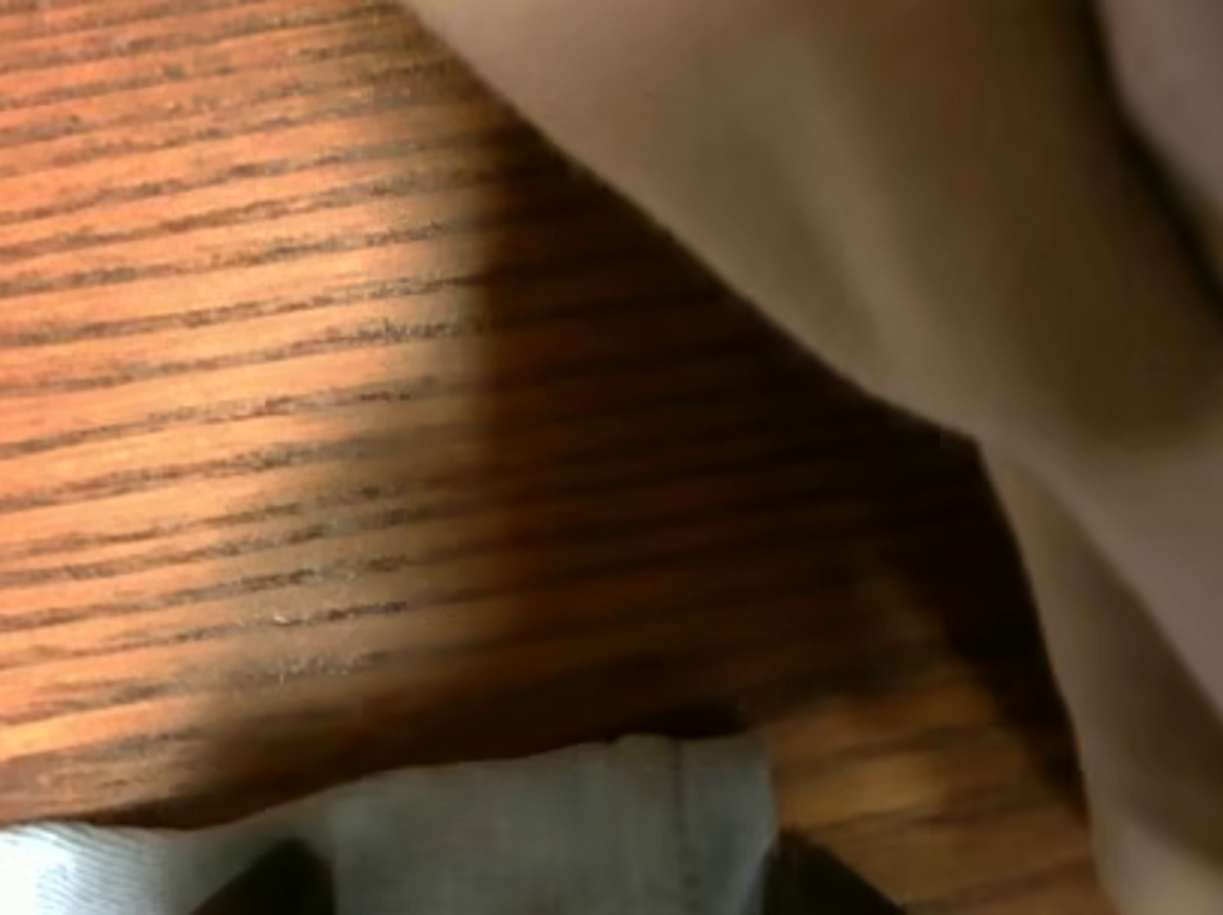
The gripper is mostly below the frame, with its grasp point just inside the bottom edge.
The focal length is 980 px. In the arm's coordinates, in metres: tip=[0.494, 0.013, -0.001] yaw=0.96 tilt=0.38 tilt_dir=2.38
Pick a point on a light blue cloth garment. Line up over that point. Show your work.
Light blue cloth garment: at (549, 874)
Going straight down, the gripper lands at: (542, 891)
Error right in the picture: about 0.000 m
Error up in the picture: about 0.001 m
Picture right, in the arm's axes = (cos(yaw), sin(yaw)) = (cos(0.96), sin(0.96)) = (0.574, 0.819)
Picture up, in the arm's axes = (-sin(yaw), cos(yaw)) = (-0.819, 0.574)
Move = error right * picture right + error up * picture up = 0.000 * (0.574, 0.819) + 0.001 * (-0.819, 0.574) = (-0.001, 0.001) m
Goal = tip + move = (0.494, 0.013) + (-0.001, 0.001) = (0.493, 0.014) m
Length of the move = sqrt((-0.001)^2 + 0.001^2) = 0.001 m
Lined up before moving (within 0.02 m)? 0.001 < 0.02, so yes
